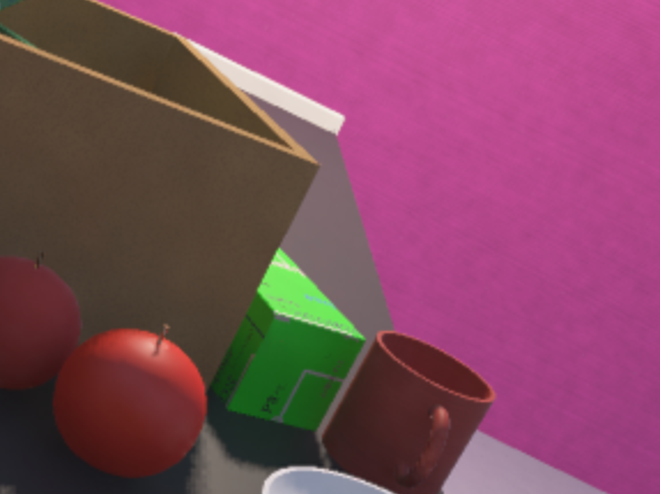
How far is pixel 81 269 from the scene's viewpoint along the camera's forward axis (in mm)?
736

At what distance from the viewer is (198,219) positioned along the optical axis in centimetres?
75.2

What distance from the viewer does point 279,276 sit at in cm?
87.3

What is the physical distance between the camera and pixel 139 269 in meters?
0.750

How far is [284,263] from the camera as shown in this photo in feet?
2.996

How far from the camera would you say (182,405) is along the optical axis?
24.58 inches

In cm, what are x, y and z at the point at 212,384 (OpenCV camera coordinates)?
(-7.8, 9.2, 82.9)

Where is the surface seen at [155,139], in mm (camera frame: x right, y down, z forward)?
(-100, -62, 721)

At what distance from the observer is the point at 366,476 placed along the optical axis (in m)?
0.804

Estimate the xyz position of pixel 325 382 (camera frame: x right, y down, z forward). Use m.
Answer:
(-0.003, 0.090, 0.832)

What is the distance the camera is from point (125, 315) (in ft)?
2.491

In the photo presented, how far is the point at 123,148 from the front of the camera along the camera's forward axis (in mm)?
716
